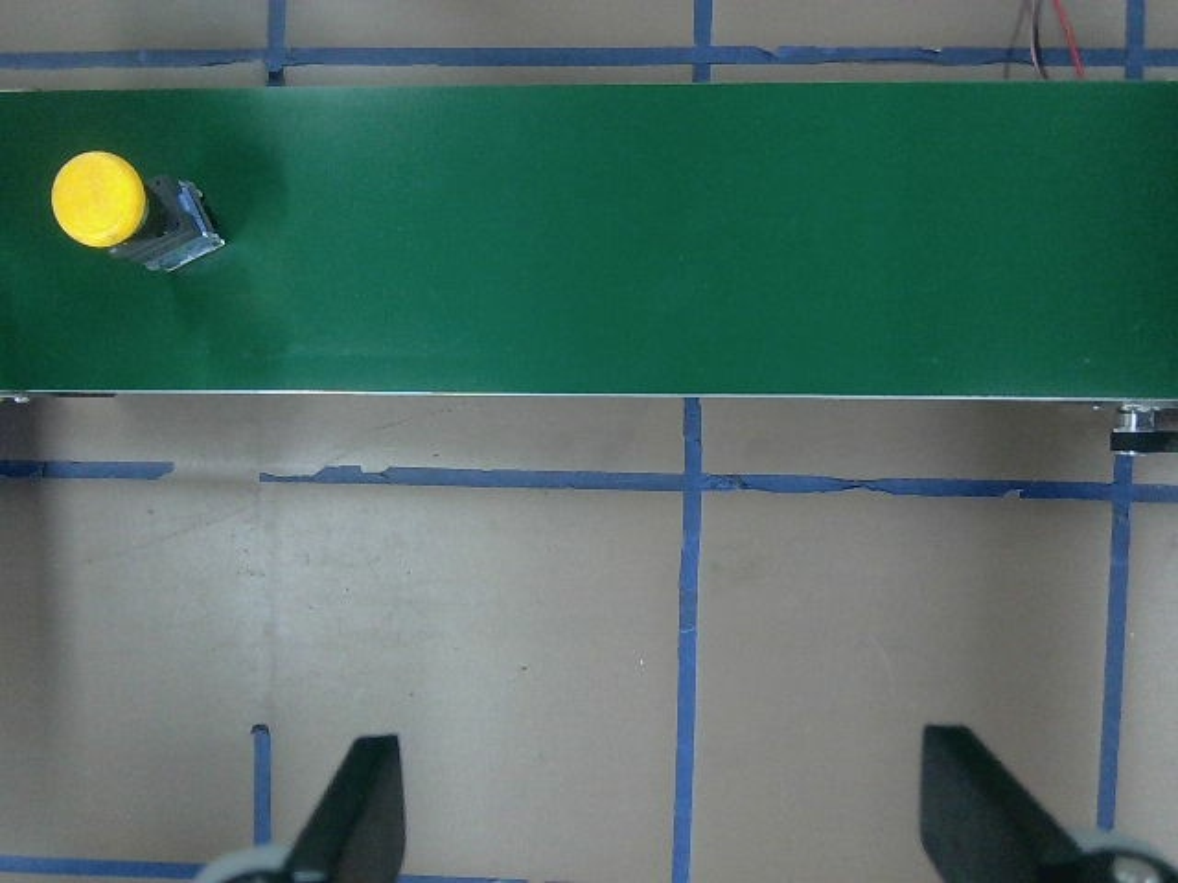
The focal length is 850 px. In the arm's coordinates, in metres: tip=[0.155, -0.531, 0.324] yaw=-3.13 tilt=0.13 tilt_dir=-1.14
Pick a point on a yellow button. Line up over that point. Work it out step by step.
Yellow button: at (100, 197)
Spot straight below the gripper: (648, 560)
Gap right in the picture ≈ -0.227 m
Gap up in the picture ≈ 0.170 m
Picture right, in the arm's axes = (cos(yaw), sin(yaw)) = (cos(-3.13), sin(-3.13)) = (-1.000, -0.012)
Picture up, in the arm's axes = (-sin(yaw), cos(yaw)) = (0.012, -1.000)
Move = gap right * picture right + gap up * picture up = -0.227 * (-1.000, -0.012) + 0.170 * (0.012, -1.000) = (0.229, -0.167) m
New position = tip + move = (0.155, -0.531) + (0.229, -0.167) = (0.384, -0.698) m
Distance to move = sqrt(0.229^2 + (-0.167)^2) = 0.283 m
Lined up before the move (within 0.02 m)? 0.283 >= 0.02, so no
